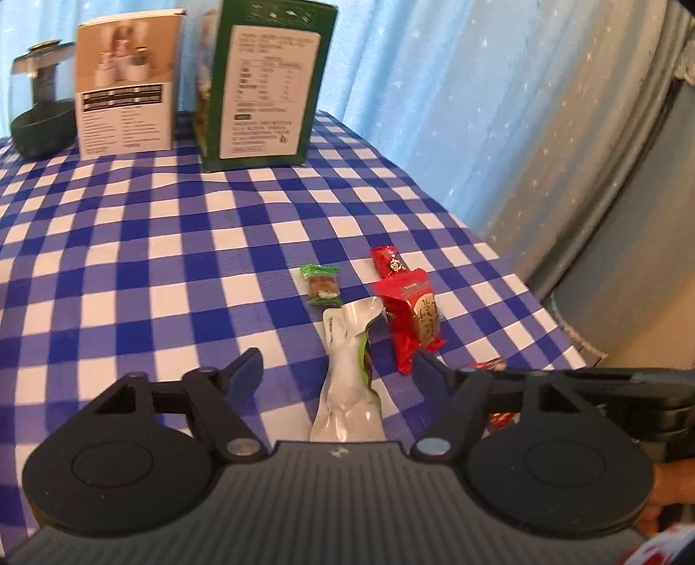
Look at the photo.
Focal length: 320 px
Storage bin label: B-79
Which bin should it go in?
B-79
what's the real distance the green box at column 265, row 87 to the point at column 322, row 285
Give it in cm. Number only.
22.1
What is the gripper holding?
Nothing clearly; its jaws are open
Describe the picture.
A black gripper with open jaws faces several small wrapped snacks on a blue and white checkered tablecloth, with boxes and a curtain behind.
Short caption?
Wrapped snacks on a checkered tablecloth
